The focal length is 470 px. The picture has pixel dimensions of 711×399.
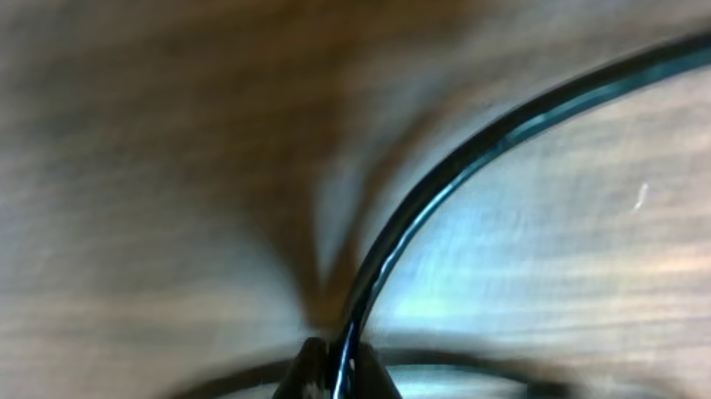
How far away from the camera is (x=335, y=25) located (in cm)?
6.5

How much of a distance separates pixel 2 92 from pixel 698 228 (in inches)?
4.73

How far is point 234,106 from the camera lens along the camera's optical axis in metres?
0.072

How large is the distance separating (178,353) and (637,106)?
4.10 inches

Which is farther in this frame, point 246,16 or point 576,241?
point 576,241

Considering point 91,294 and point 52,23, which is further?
point 91,294

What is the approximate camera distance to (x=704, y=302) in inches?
3.83

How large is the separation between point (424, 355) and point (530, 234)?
0.125 feet

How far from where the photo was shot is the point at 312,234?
86 millimetres

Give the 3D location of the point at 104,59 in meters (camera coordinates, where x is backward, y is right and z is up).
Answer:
(-0.067, -0.037, 0.021)

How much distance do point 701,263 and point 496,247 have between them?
41 millimetres

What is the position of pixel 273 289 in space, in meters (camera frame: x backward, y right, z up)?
(-0.095, -0.017, -0.018)

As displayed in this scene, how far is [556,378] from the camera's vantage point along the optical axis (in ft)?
0.369

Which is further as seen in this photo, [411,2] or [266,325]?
[266,325]

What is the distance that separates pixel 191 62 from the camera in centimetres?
6.8

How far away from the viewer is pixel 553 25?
2.56 inches

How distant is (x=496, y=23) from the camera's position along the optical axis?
65 mm

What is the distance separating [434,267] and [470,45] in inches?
1.66

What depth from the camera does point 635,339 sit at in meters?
0.104

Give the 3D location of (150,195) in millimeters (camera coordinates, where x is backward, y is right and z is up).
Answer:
(-81, -36, 1)

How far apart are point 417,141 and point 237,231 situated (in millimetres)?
37
